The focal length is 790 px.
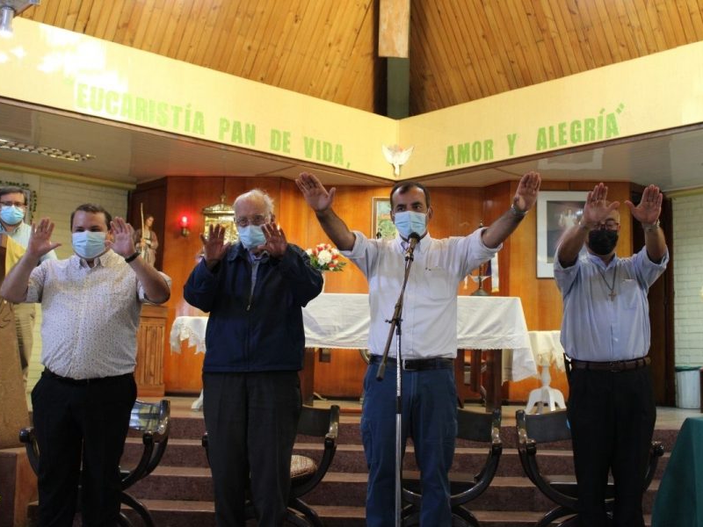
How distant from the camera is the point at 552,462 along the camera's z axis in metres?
4.91

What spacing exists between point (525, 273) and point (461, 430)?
4.76 meters

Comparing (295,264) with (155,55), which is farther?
(155,55)

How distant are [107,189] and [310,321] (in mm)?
4493

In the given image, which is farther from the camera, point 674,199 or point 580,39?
point 674,199

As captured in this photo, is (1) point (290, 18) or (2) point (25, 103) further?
(1) point (290, 18)

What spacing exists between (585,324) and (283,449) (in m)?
1.44

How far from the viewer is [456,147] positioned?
7.93m

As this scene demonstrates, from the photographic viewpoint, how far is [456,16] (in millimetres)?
7714

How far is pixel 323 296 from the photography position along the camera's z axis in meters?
5.71

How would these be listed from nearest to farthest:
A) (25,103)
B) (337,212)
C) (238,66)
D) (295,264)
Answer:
1. (295,264)
2. (25,103)
3. (238,66)
4. (337,212)

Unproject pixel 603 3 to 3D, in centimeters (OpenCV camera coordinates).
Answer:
(212, -219, 668)

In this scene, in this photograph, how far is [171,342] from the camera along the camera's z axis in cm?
592

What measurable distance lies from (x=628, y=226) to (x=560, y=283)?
518 centimetres

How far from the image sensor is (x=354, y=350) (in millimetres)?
8633

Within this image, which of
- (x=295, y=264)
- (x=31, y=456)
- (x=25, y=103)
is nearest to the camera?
(x=295, y=264)

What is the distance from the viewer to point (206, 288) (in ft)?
10.2

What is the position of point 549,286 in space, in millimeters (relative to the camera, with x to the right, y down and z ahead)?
(2070, 243, 8272)

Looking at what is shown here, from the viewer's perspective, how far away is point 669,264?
29.4 ft

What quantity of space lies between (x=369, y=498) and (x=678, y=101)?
4627 millimetres

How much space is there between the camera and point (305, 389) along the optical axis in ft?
19.1

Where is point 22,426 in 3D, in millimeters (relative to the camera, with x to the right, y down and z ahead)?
(-1767, 875, 4266)

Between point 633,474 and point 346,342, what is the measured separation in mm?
2694
